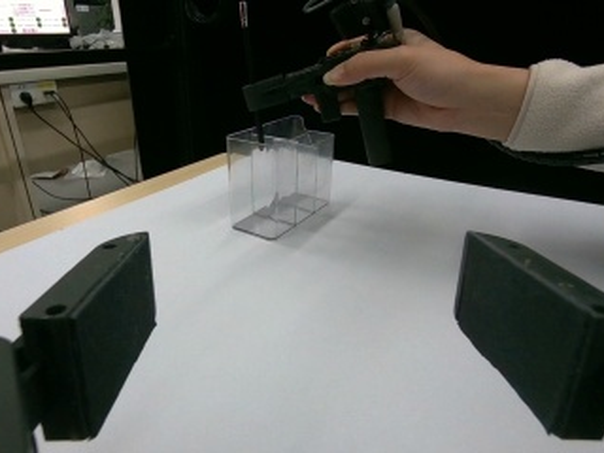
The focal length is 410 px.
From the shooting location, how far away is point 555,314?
7.4 centimetres

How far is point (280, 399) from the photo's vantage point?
0.248 metres

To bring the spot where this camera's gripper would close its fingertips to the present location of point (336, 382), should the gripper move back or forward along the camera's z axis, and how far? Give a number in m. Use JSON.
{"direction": "forward", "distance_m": 0.149}

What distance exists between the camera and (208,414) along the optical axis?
0.235 metres

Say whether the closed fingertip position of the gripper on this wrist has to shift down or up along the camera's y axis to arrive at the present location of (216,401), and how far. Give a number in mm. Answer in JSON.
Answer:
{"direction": "down", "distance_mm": 98}

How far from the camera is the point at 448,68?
33.0 centimetres

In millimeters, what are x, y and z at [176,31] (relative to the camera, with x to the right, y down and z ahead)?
(-486, -753, 1541)

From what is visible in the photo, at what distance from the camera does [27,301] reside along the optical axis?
318mm

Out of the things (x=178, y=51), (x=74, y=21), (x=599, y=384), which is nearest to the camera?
(x=599, y=384)

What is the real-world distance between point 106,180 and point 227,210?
5.091 ft

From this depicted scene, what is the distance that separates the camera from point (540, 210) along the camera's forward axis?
0.528m

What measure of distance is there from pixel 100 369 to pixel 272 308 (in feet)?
0.861

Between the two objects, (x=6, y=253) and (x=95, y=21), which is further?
(x=95, y=21)

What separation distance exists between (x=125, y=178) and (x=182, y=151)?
0.296 m

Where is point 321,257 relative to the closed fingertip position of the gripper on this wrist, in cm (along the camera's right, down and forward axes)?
(1.7, 2.3, 28.9)

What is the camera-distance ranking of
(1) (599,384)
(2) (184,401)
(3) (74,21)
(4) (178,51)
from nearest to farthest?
(1) (599,384) → (2) (184,401) → (4) (178,51) → (3) (74,21)

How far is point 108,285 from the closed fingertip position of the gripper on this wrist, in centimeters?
5.6

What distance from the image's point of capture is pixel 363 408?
0.246m

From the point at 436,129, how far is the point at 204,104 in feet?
4.604

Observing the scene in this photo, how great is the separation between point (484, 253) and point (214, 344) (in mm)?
233

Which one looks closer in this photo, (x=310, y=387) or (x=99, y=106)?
(x=310, y=387)

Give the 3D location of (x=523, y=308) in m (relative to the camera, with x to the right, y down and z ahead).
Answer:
(0.042, 0.016, 0.081)

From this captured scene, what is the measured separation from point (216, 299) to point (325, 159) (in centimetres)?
21.5

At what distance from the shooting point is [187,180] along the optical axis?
0.635 meters

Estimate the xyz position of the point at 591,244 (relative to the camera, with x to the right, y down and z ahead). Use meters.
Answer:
(0.304, 0.019, 0.451)

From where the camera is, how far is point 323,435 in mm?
229

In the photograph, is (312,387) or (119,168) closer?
(312,387)
